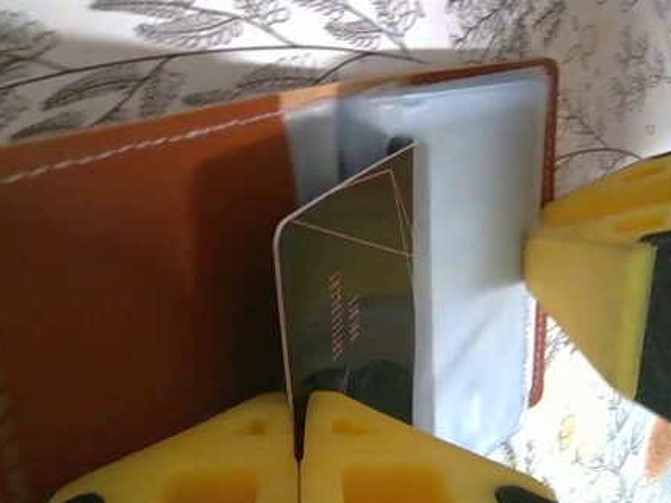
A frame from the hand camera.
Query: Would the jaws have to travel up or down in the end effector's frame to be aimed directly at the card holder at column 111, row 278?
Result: Up
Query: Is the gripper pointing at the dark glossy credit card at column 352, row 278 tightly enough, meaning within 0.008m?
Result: Nope
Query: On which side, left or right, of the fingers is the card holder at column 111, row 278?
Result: Left
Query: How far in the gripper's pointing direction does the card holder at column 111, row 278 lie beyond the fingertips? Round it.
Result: 0.01m
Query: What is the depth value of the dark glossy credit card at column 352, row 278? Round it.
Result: 0.10m
